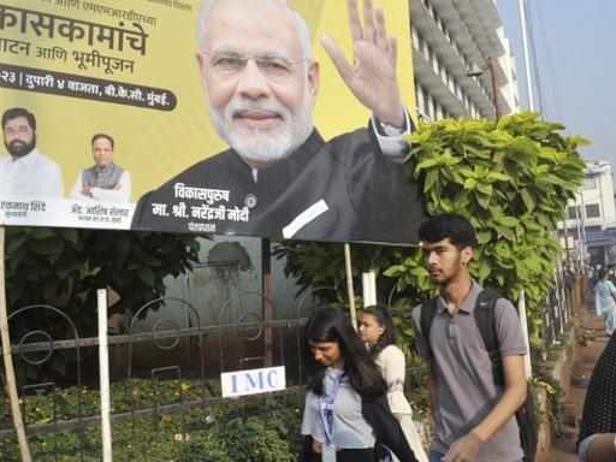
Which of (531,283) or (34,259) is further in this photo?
(531,283)

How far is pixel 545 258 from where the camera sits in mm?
5959

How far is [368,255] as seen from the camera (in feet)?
19.4

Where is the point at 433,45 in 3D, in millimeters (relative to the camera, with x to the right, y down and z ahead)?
(5670, -8376, 33192)

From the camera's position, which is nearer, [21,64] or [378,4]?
[21,64]

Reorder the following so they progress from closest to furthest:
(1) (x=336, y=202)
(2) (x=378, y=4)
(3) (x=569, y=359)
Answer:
(1) (x=336, y=202) < (2) (x=378, y=4) < (3) (x=569, y=359)

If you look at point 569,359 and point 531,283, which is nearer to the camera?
point 531,283

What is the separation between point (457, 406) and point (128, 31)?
263cm

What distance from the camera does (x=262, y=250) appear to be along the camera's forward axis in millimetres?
5281

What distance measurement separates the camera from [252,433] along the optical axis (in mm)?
4347

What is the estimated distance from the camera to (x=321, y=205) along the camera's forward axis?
5020 millimetres

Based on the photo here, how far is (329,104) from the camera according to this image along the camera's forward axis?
5.34 metres

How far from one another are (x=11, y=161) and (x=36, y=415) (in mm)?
1773

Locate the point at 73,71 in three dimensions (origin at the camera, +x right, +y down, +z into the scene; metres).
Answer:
(-1.15, -0.79, 3.83)

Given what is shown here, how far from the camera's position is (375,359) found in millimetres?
3787

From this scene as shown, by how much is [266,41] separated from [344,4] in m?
1.10

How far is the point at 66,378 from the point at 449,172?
3.22 meters

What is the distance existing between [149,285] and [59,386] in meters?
1.00

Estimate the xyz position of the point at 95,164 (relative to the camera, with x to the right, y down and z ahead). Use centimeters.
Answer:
(-105, -33, 384)

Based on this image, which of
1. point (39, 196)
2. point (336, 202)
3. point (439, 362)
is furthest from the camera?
point (336, 202)

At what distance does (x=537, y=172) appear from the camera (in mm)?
5567

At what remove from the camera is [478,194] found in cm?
548

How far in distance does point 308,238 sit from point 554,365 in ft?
13.6
